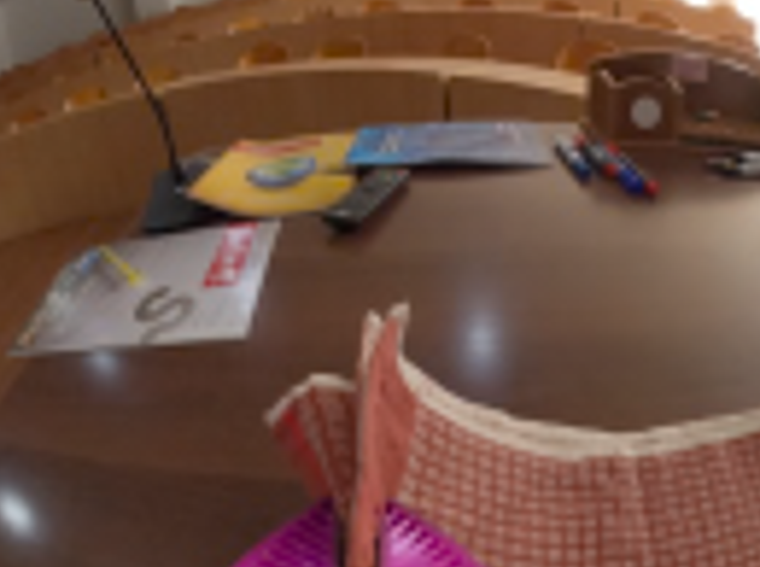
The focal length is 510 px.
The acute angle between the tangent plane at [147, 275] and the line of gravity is 89 degrees.
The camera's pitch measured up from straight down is 56 degrees.
